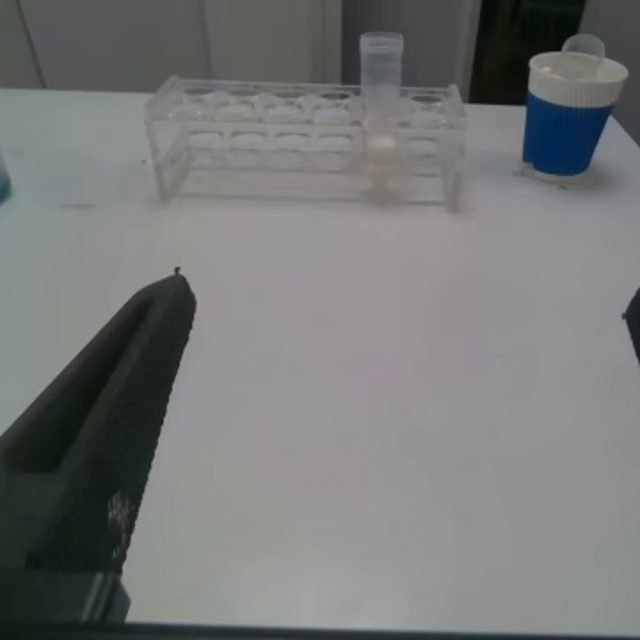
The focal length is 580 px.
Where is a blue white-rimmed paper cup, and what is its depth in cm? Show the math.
Position in the image: (569, 104)
Opposite edges: (527, 113), (607, 120)
Span in the image = sqrt((607 - 527)**2 + (120 - 113)**2) = 80 px
Actual span ~ 6.4 cm
Depth = focal length * actual span / span in the image = 580 * 6.4 / 80 = 46.4 cm
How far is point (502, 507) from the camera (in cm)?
25.7
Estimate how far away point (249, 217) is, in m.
0.441
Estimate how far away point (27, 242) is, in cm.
40.8
